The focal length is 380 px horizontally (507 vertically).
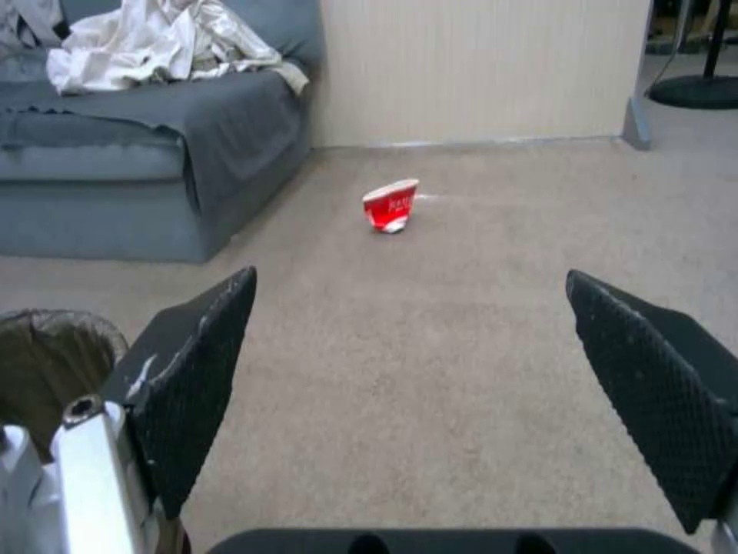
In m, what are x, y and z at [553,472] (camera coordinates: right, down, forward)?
(0.215, 0.163, 0.431)

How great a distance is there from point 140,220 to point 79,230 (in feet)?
0.644

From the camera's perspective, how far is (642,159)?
3.745 ft

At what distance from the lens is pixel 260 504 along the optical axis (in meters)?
0.436

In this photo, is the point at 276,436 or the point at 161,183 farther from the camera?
the point at 161,183

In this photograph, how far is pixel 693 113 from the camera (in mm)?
1451

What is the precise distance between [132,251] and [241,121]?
36.2cm

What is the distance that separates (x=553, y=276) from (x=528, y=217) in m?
0.223

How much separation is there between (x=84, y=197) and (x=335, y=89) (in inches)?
33.43

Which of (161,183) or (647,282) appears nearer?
(647,282)

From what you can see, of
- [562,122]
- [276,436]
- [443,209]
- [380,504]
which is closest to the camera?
[380,504]

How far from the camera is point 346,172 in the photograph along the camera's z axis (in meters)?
1.275

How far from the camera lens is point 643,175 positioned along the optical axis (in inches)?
41.54

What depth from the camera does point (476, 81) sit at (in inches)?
51.54

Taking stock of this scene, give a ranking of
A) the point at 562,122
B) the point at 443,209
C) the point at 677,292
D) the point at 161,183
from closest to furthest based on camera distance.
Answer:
1. the point at 677,292
2. the point at 161,183
3. the point at 443,209
4. the point at 562,122

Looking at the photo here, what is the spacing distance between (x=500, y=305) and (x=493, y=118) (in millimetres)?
839

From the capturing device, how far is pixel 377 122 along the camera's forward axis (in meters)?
1.420

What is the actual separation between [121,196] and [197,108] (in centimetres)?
25.2

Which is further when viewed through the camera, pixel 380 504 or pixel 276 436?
pixel 276 436

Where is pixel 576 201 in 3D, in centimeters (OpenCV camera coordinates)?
(54.5, -16.2, 96.7)

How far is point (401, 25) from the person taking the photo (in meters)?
1.284

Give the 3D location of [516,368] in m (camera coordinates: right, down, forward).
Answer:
(0.226, 0.095, 0.566)

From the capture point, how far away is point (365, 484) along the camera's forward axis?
1.448ft
